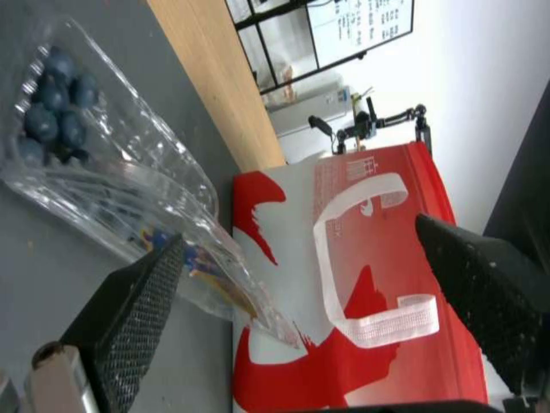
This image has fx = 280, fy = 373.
Prompt: How much distance lies between the spot at (496, 283) and the spot at (314, 85), point to point (m)? Round it.
Response: 3.02m

Prompt: Please verify whether the lens is less than 0.046m from the spot at (496, 283). (yes/no)
Response: no

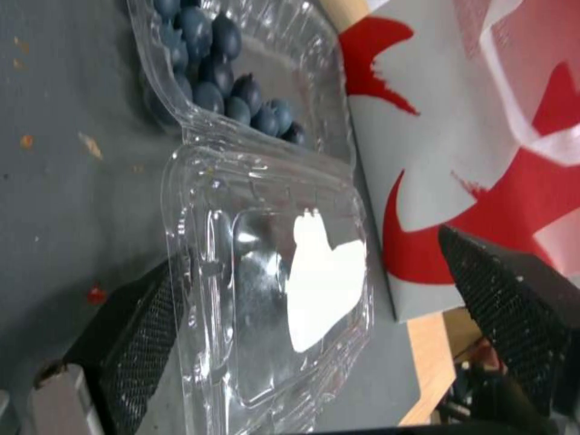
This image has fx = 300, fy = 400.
Prompt: How much distance lies between the spot at (105, 61) and the spot at (35, 213), point to point (m)? Round it.
Response: 0.06m

Prompt: Please verify whether the lens is less than 0.08m from the spot at (105, 61). (yes/no)
Response: no

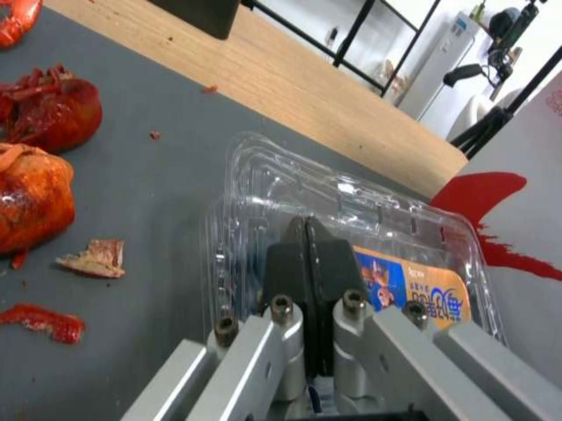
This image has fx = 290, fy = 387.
Prompt: How much distance lies between the spot at (175, 376) and the spot at (240, 394), point to point (m)? Round it.
Response: 0.02m

Prompt: Please verify whether the lens is less than 0.4m from the spot at (136, 44). (yes/no)
Response: yes

